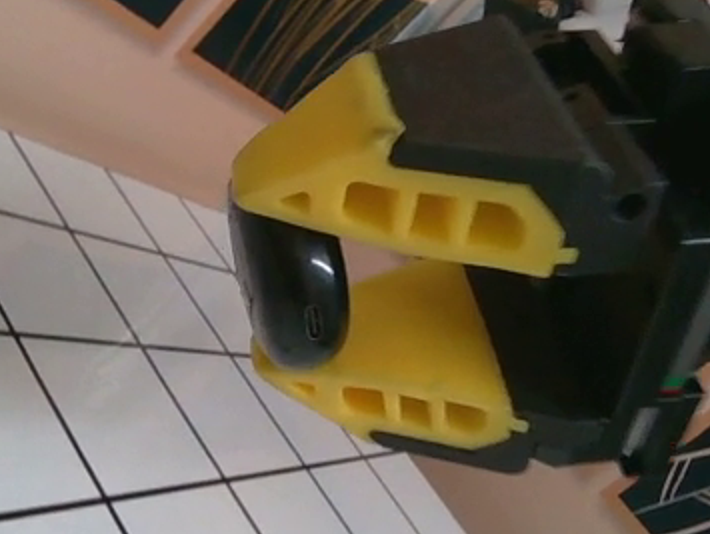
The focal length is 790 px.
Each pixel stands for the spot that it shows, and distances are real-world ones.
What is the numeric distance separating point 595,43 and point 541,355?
71 mm

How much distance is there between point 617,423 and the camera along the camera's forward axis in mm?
177

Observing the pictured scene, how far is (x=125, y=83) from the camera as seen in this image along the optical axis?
0.636 m

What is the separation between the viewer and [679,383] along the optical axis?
172mm

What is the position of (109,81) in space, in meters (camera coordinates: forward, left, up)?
(0.623, 0.194, 0.146)

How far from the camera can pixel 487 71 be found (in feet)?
0.524

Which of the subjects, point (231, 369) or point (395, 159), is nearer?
point (395, 159)

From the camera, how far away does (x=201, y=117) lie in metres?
0.725

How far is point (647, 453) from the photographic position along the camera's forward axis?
19.3 centimetres

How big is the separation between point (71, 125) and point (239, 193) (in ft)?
1.690

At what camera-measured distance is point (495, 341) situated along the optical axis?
7.43 inches

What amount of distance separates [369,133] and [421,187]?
14 millimetres

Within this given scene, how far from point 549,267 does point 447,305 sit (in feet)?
0.162

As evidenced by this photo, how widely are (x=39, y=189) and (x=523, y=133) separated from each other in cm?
45.2

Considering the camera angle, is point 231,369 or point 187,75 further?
point 187,75

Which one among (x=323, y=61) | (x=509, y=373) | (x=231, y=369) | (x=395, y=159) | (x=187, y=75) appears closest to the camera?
(x=395, y=159)

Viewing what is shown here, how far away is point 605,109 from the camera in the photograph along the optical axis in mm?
160

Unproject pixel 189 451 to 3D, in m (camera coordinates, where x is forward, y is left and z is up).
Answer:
(0.434, 0.093, -0.103)

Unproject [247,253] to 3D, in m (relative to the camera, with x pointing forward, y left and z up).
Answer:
(0.165, 0.023, 0.003)

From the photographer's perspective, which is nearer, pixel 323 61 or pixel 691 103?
pixel 691 103

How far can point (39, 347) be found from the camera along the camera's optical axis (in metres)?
0.397

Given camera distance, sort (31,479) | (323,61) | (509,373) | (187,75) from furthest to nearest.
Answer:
(323,61) > (187,75) > (31,479) > (509,373)

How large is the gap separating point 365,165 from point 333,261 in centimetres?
2.7
